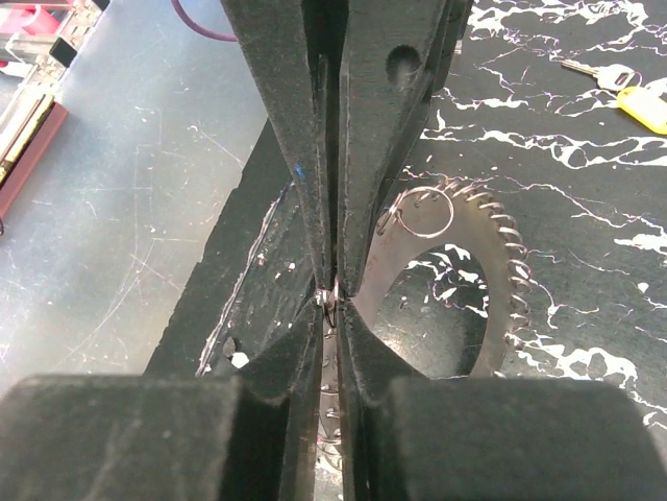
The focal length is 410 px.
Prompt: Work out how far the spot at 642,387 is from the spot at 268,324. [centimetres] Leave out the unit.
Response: 26.8

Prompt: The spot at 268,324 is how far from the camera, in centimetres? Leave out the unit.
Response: 35.0

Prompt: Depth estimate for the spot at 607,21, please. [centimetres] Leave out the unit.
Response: 34.5

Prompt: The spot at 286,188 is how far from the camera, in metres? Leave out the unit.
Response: 0.390

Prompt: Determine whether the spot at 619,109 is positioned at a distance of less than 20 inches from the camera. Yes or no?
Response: yes

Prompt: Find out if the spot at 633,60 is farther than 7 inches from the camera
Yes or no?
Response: yes

